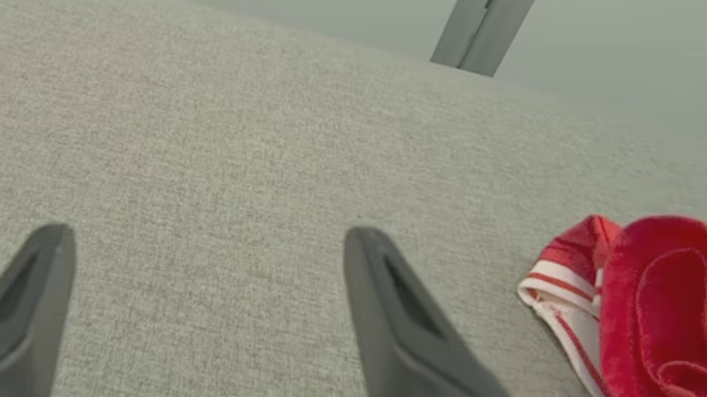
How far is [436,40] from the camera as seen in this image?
77.6cm

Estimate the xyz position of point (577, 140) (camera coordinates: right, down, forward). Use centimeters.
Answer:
(12.3, -3.3, 42.0)

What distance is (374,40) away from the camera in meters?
0.764

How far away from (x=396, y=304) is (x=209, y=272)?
0.153 meters

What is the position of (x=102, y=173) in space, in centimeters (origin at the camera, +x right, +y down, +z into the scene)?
(-9.7, -1.0, 25.2)

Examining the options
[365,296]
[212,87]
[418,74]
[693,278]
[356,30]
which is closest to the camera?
[365,296]

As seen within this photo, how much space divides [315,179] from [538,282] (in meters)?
0.096

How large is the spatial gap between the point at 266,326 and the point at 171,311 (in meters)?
0.032

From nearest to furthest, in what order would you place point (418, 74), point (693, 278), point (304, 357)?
point (304, 357)
point (693, 278)
point (418, 74)

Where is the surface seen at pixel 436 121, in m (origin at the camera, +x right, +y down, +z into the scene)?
(0.043, -0.042, 0.382)

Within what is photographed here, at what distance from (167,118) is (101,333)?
128 millimetres

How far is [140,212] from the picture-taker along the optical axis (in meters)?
0.243

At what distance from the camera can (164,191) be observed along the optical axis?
25.6 centimetres

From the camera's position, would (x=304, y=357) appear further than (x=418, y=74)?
No

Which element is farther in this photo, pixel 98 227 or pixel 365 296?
pixel 98 227

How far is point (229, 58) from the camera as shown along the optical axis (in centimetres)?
36.9

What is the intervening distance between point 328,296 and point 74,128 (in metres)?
0.128

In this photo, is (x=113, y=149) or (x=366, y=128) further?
(x=366, y=128)

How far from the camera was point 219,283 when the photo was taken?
230 millimetres

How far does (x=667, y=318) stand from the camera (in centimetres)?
24.1

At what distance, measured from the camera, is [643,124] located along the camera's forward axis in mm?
483

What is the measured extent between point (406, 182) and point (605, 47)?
56.1 cm

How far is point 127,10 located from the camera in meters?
0.389
